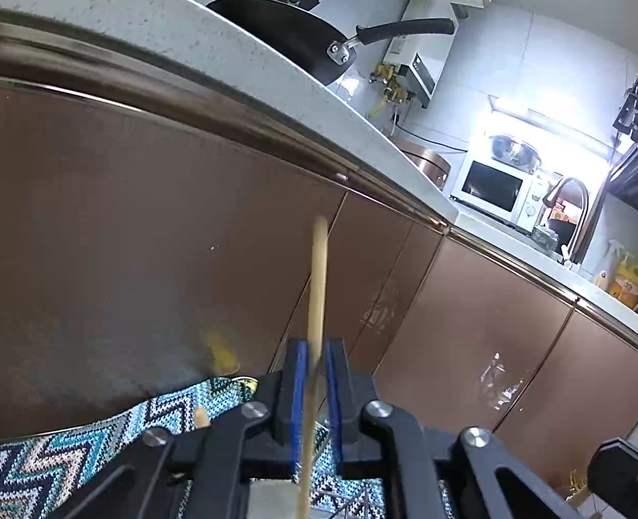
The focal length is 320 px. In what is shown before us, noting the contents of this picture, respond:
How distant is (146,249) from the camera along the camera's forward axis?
214mm

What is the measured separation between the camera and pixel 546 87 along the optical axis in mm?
1144

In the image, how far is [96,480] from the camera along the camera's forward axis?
4.4 cm

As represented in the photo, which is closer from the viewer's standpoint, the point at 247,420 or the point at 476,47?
the point at 247,420

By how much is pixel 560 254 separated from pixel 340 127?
124.8 cm

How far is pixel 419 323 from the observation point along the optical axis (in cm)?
93.5

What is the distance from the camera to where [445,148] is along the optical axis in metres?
1.420

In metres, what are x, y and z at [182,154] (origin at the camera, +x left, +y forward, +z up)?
(0.097, 0.203, 0.075)

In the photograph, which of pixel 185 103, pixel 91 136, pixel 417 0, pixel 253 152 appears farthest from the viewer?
pixel 417 0

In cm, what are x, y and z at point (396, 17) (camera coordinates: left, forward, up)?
(-34.9, 109.5, 107.9)

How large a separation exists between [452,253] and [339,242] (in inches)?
22.91

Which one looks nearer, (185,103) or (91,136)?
(91,136)

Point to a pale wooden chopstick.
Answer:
[317, 277]

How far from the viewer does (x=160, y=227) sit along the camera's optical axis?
217mm

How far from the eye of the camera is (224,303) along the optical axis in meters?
0.310

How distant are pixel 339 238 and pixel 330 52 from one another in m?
0.321

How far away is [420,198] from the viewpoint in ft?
1.901
